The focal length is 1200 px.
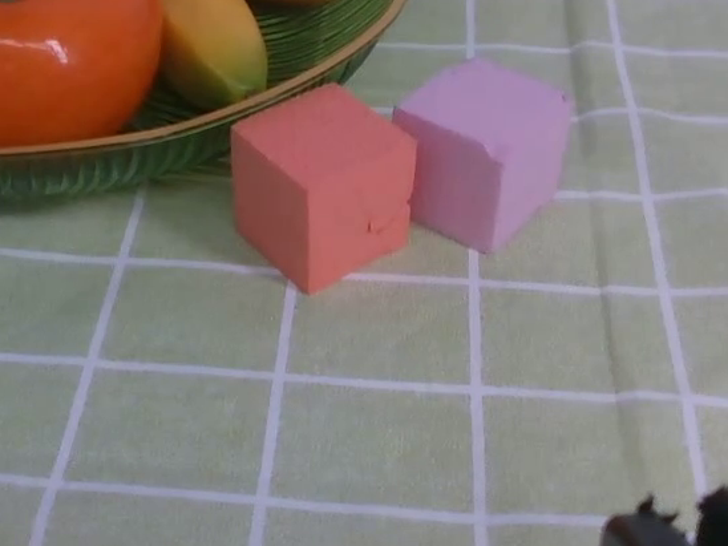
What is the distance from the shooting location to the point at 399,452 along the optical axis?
28.1cm

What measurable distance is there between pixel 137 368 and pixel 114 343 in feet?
0.04

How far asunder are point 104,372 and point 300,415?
2.01 inches

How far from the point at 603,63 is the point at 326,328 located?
15.5cm

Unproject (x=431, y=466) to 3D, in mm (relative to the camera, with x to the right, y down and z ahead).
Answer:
(15, 44, 278)

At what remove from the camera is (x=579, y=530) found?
0.875ft

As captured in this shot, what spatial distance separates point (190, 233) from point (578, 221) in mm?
108

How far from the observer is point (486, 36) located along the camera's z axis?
42.0cm

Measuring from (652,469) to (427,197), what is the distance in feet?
0.32

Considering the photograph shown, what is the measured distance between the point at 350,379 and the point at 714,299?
9.8 cm

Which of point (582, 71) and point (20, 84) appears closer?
point (20, 84)

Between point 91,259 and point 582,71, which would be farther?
point 582,71

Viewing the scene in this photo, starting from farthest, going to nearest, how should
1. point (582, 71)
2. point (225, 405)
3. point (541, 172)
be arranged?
point (582, 71) → point (541, 172) → point (225, 405)

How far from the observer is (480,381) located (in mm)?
299

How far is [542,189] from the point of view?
0.34 meters

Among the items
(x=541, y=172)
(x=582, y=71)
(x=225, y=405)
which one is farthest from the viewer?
(x=582, y=71)

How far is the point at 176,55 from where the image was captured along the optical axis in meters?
0.36

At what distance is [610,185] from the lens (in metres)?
0.36

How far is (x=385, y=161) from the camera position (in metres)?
0.31

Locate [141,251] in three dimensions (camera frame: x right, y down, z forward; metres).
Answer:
(-0.062, -0.006, 0.330)

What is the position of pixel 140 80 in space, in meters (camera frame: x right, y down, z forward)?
(-0.064, -0.055, 0.341)

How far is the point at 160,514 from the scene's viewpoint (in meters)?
0.26
